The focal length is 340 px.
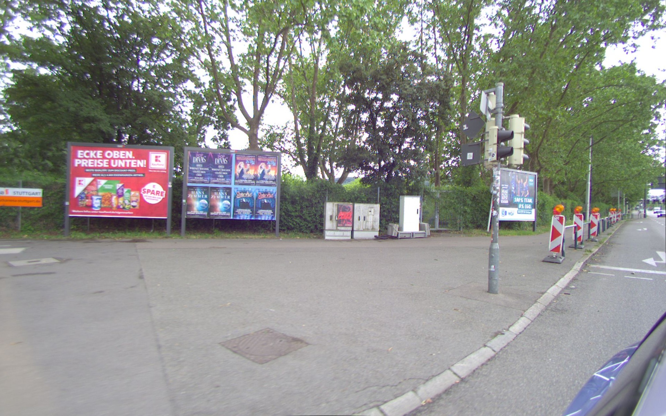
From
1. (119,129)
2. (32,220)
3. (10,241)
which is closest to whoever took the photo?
(10,241)

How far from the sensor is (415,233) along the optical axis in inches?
578

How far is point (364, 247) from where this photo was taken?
11.4m

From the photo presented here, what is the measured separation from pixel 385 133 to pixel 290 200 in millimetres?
5458

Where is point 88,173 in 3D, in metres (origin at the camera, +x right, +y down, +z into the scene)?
(-9.18, -1.13, 13.18)

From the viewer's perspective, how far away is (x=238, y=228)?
15.3 meters

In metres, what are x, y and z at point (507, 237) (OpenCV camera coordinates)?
(8.12, 1.45, 15.62)

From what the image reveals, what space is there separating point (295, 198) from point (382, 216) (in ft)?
14.0

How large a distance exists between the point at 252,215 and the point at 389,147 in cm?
717

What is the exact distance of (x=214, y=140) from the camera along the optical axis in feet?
125

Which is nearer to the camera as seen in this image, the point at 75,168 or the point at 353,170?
the point at 75,168

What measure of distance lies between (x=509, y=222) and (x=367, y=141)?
10130 millimetres

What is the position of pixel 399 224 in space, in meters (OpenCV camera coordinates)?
(2.96, 0.84, 14.40)

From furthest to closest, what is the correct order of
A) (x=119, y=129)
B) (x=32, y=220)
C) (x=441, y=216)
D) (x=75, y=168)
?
1. (x=119, y=129)
2. (x=441, y=216)
3. (x=32, y=220)
4. (x=75, y=168)

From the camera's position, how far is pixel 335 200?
52.5 feet

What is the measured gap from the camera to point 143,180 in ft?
43.9

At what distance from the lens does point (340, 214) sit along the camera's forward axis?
552 inches

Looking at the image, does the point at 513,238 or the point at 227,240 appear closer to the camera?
the point at 227,240

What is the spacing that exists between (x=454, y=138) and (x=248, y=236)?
1734 inches

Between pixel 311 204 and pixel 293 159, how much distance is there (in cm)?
1537

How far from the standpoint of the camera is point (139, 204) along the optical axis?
43.8ft

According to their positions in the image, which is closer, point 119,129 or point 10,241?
point 10,241

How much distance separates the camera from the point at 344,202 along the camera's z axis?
46.1 ft
